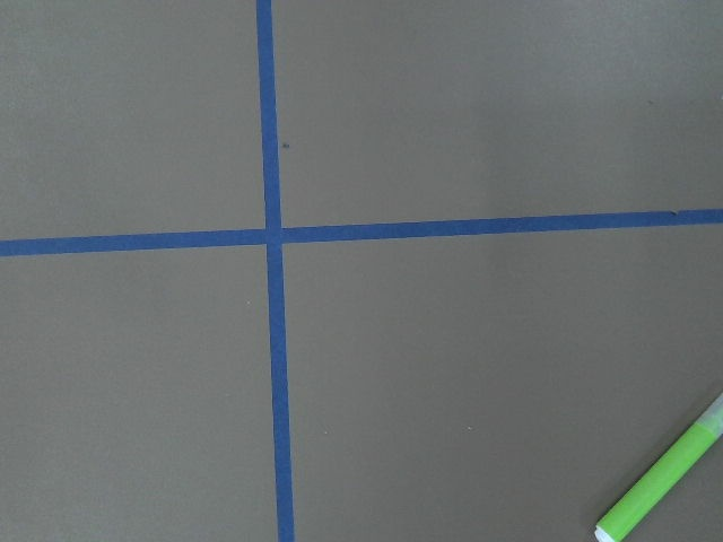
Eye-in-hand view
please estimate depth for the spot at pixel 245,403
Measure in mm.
Around 334 mm.
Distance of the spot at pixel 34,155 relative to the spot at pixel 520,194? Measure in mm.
Around 317 mm.
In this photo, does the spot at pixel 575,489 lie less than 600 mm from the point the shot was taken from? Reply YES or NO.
YES.
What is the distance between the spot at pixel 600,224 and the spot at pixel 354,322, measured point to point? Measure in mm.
Around 178 mm.
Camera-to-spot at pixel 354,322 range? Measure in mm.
Around 340 mm.
